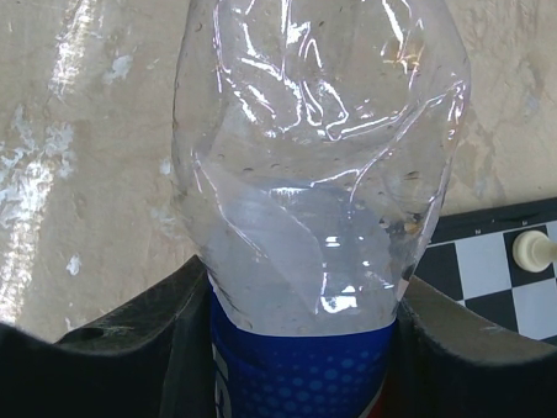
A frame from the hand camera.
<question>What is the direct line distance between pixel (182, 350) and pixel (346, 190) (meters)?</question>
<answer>About 0.037 meters.</answer>
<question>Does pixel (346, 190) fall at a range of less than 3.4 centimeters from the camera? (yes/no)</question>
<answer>No.</answer>
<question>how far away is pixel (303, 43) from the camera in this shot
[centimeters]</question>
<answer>About 7.3 centimeters.</answer>
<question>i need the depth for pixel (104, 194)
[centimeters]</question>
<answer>About 26.1 centimeters.</answer>
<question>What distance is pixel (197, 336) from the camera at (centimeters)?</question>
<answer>About 9.0 centimeters.</answer>
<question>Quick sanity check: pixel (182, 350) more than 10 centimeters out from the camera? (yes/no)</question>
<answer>No.</answer>
